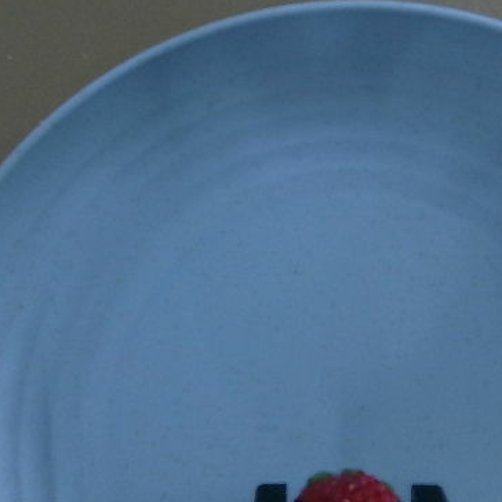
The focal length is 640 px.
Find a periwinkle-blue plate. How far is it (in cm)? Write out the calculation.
Location: (397, 242)
Opposite edges: (307, 4), (307, 475)
Size in pixels = 475 − 4 = 471 px
True size ≈ 12.3 cm
Depth = focal length × true size ÷ size in pixels = 640 × 12.3 ÷ 471 = 16.7 cm
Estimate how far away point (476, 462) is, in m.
0.167
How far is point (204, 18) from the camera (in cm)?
19.2
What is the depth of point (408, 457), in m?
0.169
